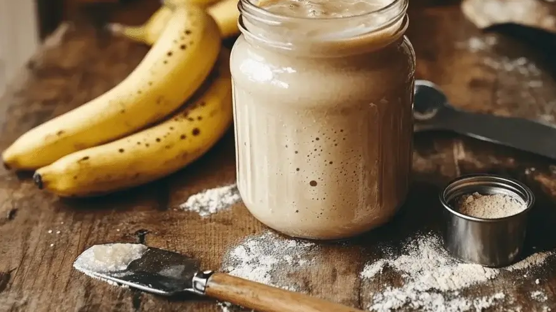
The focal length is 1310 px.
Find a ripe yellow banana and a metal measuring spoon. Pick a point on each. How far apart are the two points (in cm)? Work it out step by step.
Ripe yellow banana: at (146, 146), depth ≈ 73.1 cm
Metal measuring spoon: at (516, 132), depth ≈ 77.3 cm
Gap in the image plane ≈ 21.2 cm
Depth gap = 77.3 − 73.1 = 4.2 cm
Distance = √(gap in the image plane² + depth gap²) = √(21.2² + 4.2²) = 21.6 cm
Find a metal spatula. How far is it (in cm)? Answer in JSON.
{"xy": [246, 295], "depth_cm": 63.3}
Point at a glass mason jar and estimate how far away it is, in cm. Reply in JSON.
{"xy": [322, 100], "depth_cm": 64.9}
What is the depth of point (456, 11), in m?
1.00
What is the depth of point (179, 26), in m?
0.79
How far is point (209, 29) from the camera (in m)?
0.79
